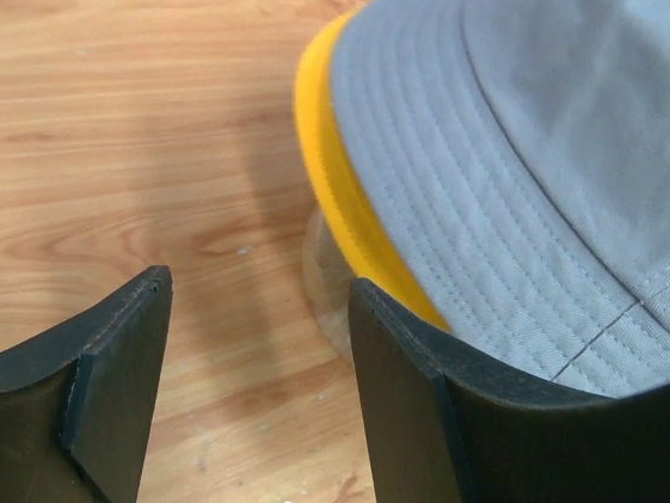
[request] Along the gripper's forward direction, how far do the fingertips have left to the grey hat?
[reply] 58 millimeters forward.
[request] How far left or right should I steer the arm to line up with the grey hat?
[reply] 90 millimeters to the right to line up with the grey hat.
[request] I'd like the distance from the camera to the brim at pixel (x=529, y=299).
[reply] About 164 millimeters from the camera.
